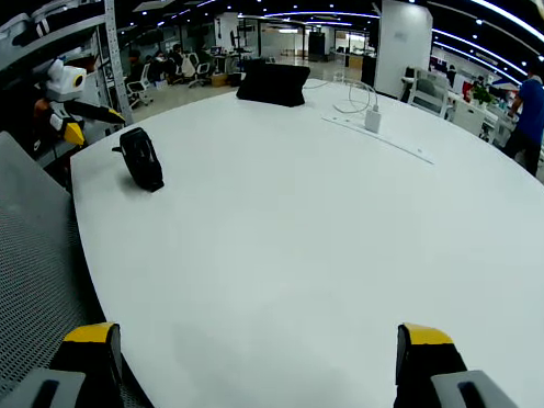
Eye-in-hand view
Query: How far into the scene is the surface at (272, 301), counting from the camera?
(a) 27.7 centimetres (b) 39.5 centimetres (c) 19.4 centimetres (d) 56.2 centimetres
Result: (c) 19.4 centimetres
Query: Please give distance of the surface at (163, 352) from the surface at (272, 301).
(a) 5.5 centimetres (b) 20.8 centimetres (c) 10.7 centimetres
Result: (c) 10.7 centimetres
Query: How much extra distance from the camera does the surface at (331, 146) have compared with the surface at (163, 352)?
(a) 15.9 centimetres (b) 28.7 centimetres
Result: (b) 28.7 centimetres
Query: The surface at (427, 103) is how far from the camera?
(a) 116.9 centimetres (b) 215.7 centimetres
Result: (b) 215.7 centimetres
Query: Would you say the surface at (297, 289) sits under 50 centimetres away from the camera?
(a) Yes (b) No
Result: (a) Yes
Query: How far does the camera sit from the surface at (153, 396)?
(a) 5.6 centimetres (b) 11.7 centimetres
Result: (b) 11.7 centimetres
